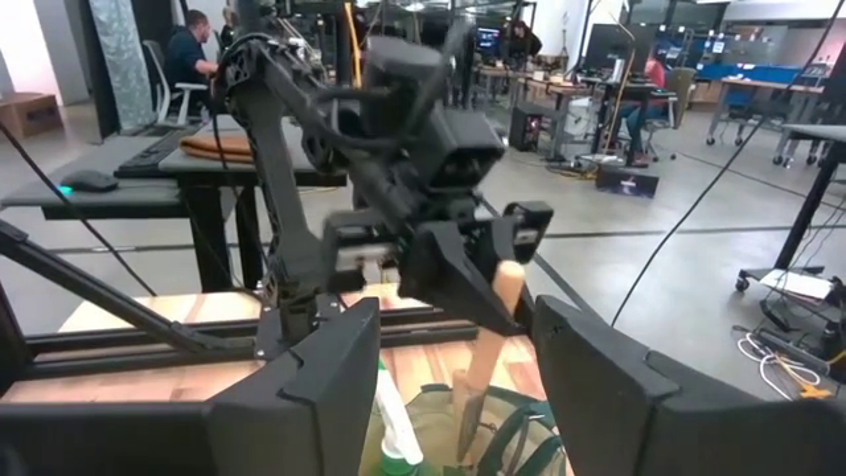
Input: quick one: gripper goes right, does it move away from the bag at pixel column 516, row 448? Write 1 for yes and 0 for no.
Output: 0
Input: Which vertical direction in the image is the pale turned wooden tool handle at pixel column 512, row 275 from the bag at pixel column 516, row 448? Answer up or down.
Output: up
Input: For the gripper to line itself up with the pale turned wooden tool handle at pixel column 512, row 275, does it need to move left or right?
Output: right
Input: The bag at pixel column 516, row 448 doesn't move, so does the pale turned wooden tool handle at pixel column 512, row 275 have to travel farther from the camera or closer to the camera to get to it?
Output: farther
